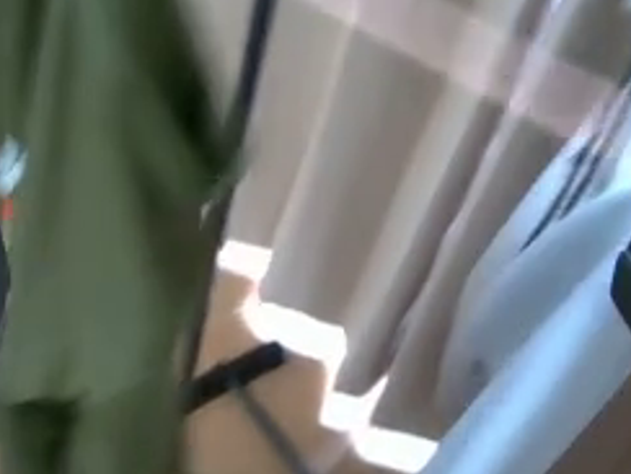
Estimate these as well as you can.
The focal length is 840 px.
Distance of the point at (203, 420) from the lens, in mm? The depth is 1243 mm.
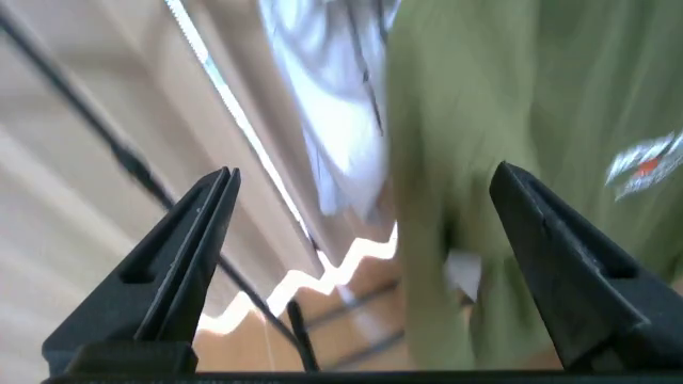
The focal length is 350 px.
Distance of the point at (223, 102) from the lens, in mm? The depth is 746 mm.
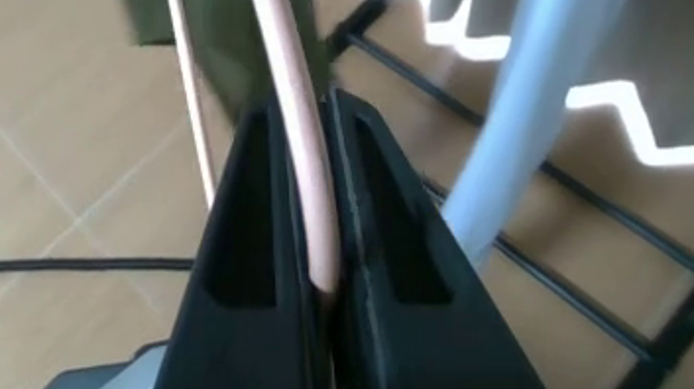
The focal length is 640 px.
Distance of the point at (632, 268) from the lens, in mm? The depth is 1050 mm.
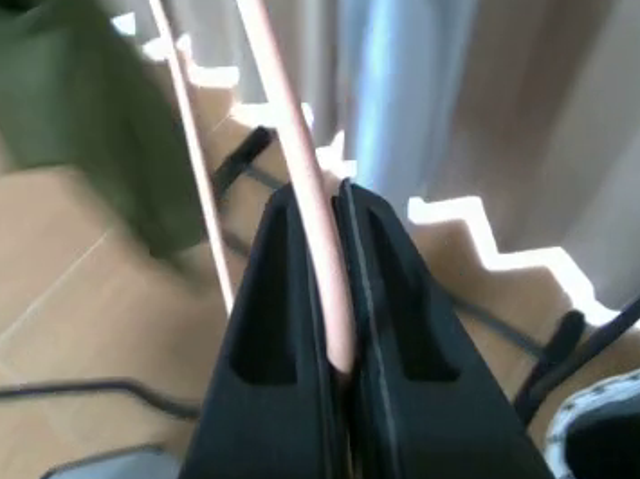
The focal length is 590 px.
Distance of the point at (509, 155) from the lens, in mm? The depth is 990 mm.
